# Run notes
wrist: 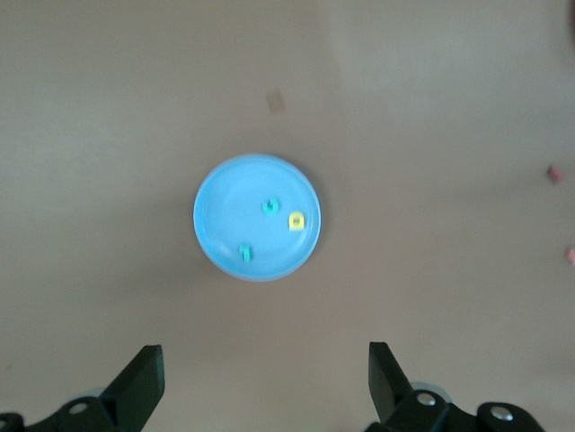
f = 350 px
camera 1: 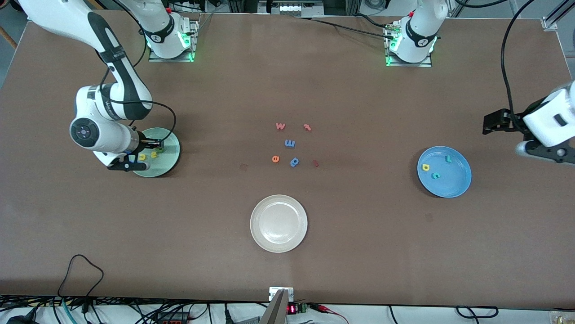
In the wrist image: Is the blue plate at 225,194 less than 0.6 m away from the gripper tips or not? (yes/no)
Yes.
